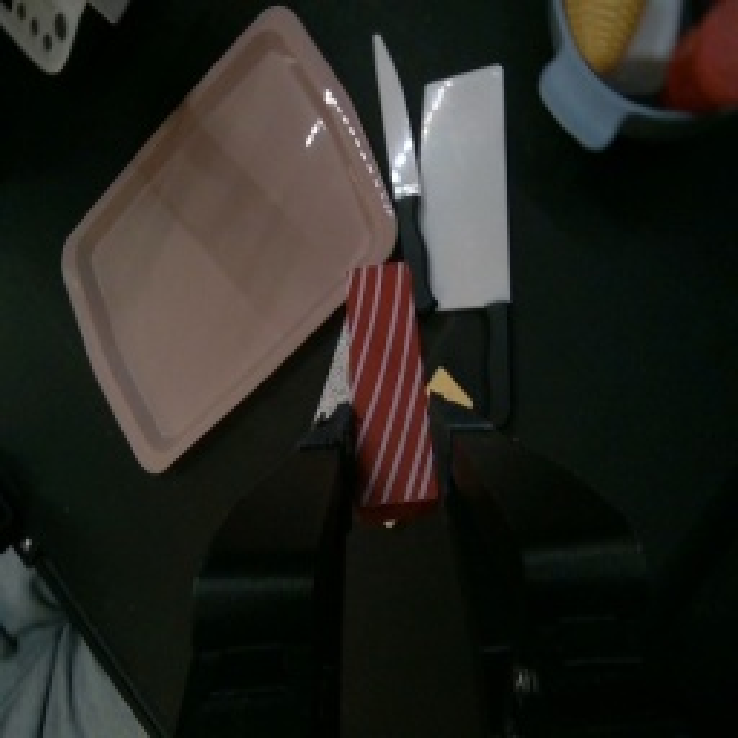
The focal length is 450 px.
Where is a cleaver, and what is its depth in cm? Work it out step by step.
Pixel: (465, 229)
Opposite edges: (428, 248), (509, 245)
Size in the image = √((509 - 428)² + (248 - 245)²) = 81 px
True size ≈ 4.4 cm
Distance from the camera = focal length · true size / size in the image = 450 · 4.4 / 81 = 24.4 cm
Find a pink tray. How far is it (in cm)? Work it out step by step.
Pixel: (240, 226)
Opposite edges: (92, 366), (351, 107)
Size in the image = √((351 - 92)² + (366 - 107)²) = 366 px
True size ≈ 22.5 cm
Distance from the camera = focal length · true size / size in the image = 450 · 22.5 / 366 = 27.7 cm
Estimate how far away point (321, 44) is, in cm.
28.5
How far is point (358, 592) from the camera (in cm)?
26.7
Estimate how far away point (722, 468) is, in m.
0.232
